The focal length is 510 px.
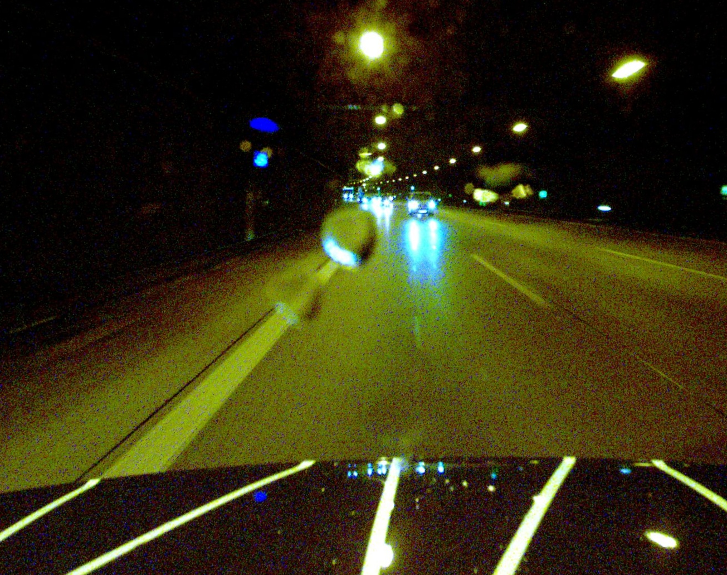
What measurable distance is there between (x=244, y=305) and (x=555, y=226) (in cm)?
1843

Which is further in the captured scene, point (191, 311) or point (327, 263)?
point (327, 263)

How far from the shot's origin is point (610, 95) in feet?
51.3

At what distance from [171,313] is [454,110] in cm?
1371

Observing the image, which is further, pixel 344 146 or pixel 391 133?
pixel 344 146

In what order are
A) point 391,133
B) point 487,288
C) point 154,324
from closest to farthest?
point 154,324
point 487,288
point 391,133

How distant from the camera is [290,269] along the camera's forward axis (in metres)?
12.7

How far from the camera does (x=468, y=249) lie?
1538 cm

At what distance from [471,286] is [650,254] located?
626 cm

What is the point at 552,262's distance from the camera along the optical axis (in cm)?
1188

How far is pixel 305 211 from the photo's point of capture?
1183 inches

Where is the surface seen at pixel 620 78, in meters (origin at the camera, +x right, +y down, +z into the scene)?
(7.34, -5.86, 13.31)

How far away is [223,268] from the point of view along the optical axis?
12757 millimetres

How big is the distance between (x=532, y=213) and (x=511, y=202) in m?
8.88

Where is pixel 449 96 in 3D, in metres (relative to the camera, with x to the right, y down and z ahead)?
(2.88, -6.38, 16.19)

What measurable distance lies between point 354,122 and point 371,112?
3.20 meters

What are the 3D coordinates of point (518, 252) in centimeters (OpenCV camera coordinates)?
(429, -93, 1382)

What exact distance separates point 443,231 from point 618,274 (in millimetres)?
13804

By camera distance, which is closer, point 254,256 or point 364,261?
point 364,261

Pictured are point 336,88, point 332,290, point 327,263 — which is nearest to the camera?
point 332,290

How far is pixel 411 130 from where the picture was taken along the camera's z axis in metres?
25.4

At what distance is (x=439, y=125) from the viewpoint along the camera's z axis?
23533 millimetres

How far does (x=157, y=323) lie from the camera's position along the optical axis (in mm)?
7583
